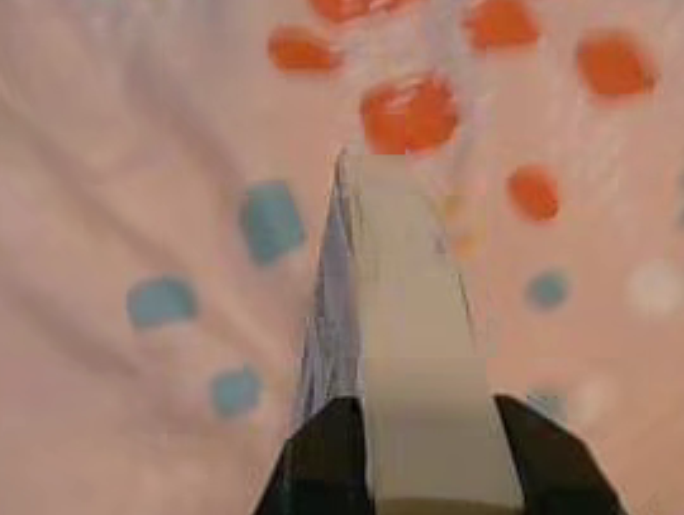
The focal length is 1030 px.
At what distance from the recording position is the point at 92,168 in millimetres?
327

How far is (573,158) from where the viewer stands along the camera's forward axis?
0.341 metres

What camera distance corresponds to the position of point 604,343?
0.328m

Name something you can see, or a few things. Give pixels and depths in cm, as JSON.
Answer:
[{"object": "thin flat cream packet", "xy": [406, 320], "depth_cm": 11.1}]

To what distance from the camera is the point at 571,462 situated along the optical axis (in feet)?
0.284

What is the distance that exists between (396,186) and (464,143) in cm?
19.3

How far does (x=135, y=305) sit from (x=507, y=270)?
4.58 inches

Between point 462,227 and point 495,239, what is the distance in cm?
1.1

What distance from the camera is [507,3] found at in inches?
14.36

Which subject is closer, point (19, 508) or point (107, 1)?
point (19, 508)

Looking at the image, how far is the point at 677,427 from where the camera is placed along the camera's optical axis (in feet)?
1.108

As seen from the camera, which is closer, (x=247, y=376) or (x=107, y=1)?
(x=247, y=376)

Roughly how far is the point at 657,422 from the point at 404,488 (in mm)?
275

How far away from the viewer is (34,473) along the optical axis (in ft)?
1.001

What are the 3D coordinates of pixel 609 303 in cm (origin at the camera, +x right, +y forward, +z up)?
(8.6, 33.0, -1.5)

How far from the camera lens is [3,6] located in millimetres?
363

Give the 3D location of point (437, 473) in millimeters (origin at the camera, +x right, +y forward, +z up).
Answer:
(8, 82, -17)
